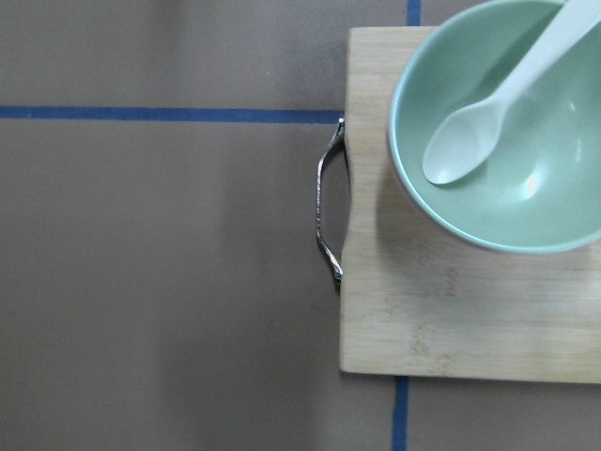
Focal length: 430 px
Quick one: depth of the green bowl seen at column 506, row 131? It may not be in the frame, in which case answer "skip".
10.9 inches
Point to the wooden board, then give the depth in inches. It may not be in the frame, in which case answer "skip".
column 470, row 319, 11.5 inches
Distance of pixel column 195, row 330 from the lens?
12.4 inches
